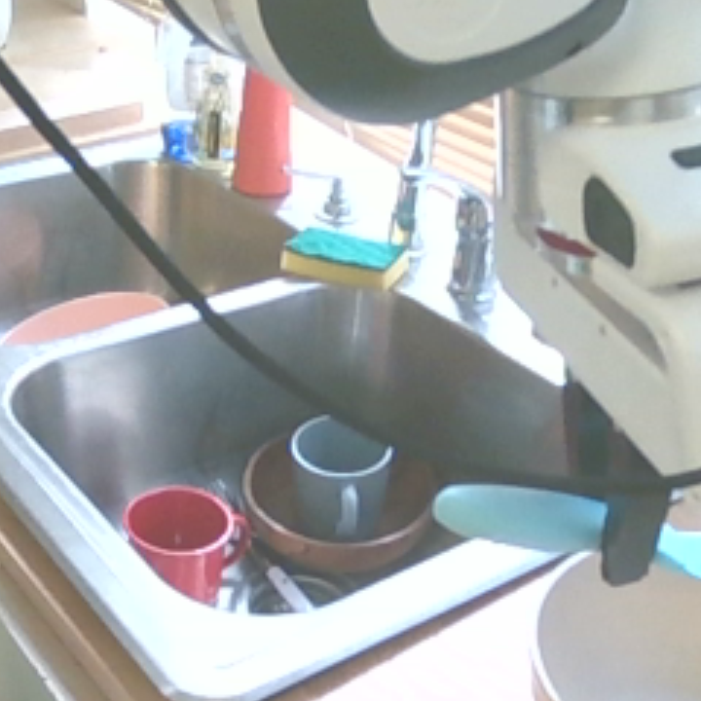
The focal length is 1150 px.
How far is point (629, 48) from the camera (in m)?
0.352
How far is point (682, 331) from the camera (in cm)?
35.0
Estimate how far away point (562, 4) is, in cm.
31.7
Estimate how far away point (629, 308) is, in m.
0.403
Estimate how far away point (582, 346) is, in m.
0.448
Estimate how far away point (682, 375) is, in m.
0.356
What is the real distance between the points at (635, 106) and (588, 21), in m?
0.048
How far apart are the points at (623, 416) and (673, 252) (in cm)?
9.4
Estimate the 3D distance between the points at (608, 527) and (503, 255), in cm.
13.3
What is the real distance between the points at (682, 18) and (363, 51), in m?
0.109
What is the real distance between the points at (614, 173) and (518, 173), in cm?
4.7
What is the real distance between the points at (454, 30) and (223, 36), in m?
0.099
